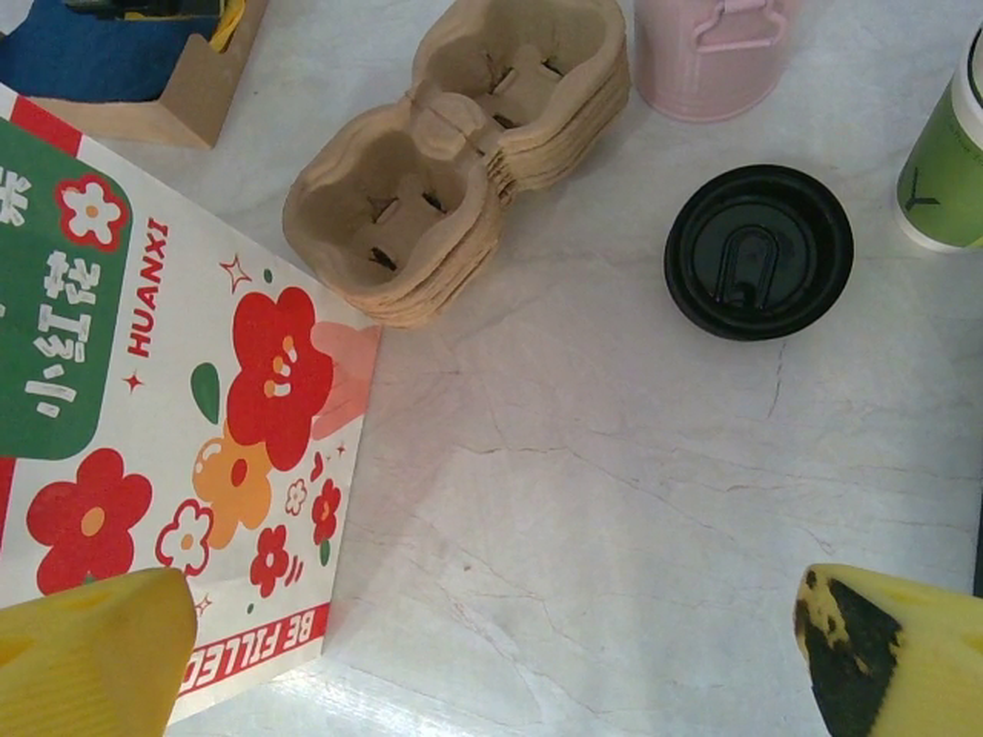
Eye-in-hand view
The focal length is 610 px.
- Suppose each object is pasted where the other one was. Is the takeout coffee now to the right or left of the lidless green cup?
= right
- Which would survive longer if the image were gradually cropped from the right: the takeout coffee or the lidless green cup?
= the takeout coffee
